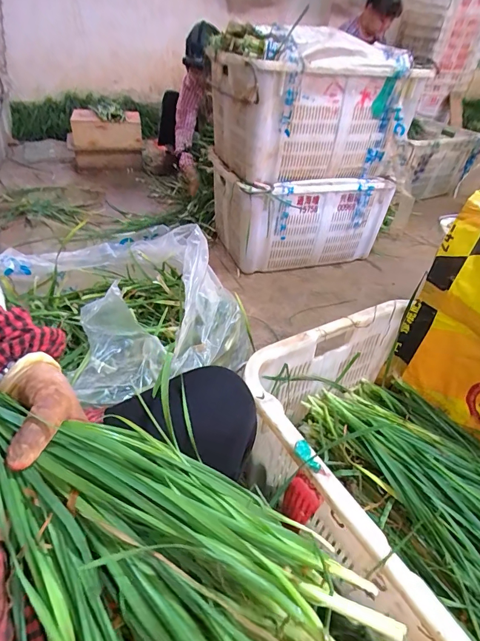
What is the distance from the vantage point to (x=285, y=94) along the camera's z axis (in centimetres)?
116.6

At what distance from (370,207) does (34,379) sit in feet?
4.901

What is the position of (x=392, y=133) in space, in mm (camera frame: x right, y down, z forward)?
(552, -674, 1385)

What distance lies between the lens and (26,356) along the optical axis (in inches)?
14.62

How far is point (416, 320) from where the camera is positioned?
2.661 ft

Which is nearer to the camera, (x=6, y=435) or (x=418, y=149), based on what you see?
(x=6, y=435)

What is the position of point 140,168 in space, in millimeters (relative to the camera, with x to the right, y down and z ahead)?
(-647, -985, 2483)

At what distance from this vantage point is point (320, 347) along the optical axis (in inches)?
29.61

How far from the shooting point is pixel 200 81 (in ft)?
6.638

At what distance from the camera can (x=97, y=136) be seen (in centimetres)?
236.1

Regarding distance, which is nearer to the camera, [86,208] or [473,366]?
[473,366]

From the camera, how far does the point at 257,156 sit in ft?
4.285

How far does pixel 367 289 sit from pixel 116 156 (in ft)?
5.868

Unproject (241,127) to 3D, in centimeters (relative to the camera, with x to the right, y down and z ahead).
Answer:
(0.5, -64.8, 128.6)

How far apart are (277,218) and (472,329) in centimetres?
87.7

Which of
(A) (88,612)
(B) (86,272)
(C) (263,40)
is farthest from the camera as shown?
(C) (263,40)

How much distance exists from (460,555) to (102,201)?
2064 millimetres

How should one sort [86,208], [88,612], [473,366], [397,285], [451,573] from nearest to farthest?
1. [88,612]
2. [451,573]
3. [473,366]
4. [397,285]
5. [86,208]

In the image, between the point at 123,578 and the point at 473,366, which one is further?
the point at 473,366

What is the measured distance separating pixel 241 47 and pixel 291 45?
0.159m

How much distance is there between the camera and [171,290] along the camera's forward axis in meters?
0.794

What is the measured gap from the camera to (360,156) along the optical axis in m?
1.416

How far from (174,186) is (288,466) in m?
2.096
